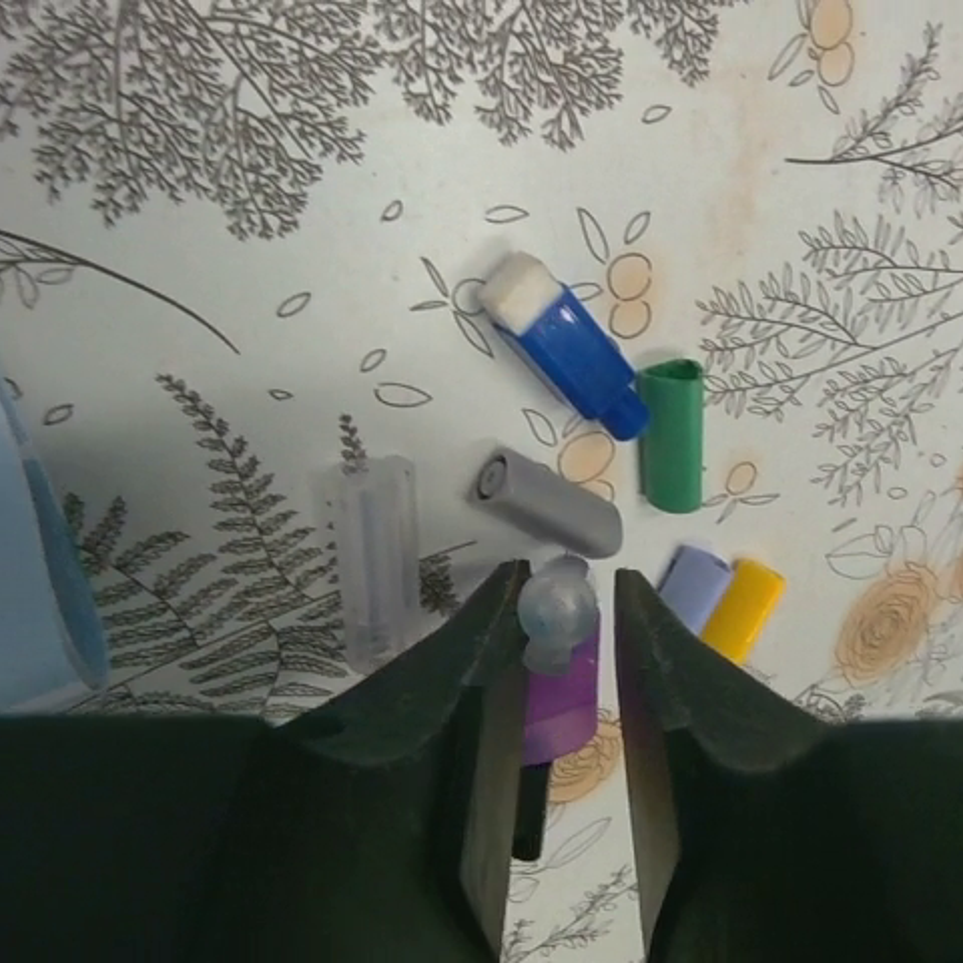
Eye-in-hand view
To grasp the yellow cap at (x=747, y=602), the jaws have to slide right.
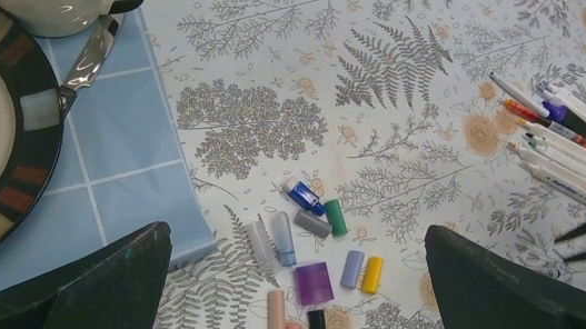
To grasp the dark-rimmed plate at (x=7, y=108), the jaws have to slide left.
